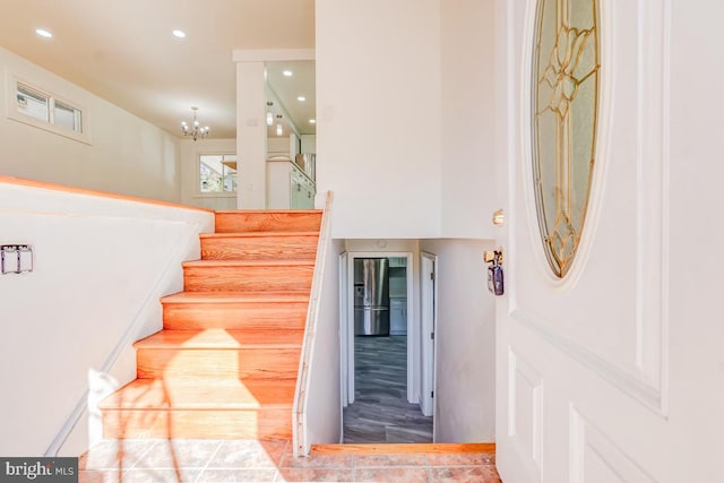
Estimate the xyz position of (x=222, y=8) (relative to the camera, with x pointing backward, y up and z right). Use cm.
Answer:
(-374, 238, -143)

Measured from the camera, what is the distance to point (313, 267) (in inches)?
95.0

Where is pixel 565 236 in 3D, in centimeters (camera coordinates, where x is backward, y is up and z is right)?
(-88, 1, 49)

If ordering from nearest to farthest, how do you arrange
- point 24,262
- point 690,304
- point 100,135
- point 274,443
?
1. point 690,304
2. point 24,262
3. point 274,443
4. point 100,135

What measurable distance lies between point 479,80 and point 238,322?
6.46ft

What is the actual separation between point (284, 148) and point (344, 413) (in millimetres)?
5931

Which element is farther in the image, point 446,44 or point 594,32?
point 446,44

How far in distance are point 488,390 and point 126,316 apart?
202 centimetres

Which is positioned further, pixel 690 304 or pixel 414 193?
pixel 414 193

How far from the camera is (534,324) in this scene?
0.99m

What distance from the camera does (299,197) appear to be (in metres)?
6.30

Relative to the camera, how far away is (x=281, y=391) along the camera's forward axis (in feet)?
5.71

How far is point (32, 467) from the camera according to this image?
130cm

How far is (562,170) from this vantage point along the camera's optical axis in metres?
0.90

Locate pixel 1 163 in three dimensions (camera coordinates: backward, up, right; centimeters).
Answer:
(-413, 88, -407)

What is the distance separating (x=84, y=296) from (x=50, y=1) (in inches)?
140

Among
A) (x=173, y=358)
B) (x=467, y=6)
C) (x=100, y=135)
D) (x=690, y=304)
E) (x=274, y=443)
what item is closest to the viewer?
(x=690, y=304)

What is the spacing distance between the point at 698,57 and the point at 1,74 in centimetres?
602

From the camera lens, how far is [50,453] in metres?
1.38

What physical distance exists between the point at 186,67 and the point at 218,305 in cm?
422

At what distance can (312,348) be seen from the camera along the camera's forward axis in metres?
1.83

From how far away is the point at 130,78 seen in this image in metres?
5.20

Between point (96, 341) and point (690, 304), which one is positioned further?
point (96, 341)
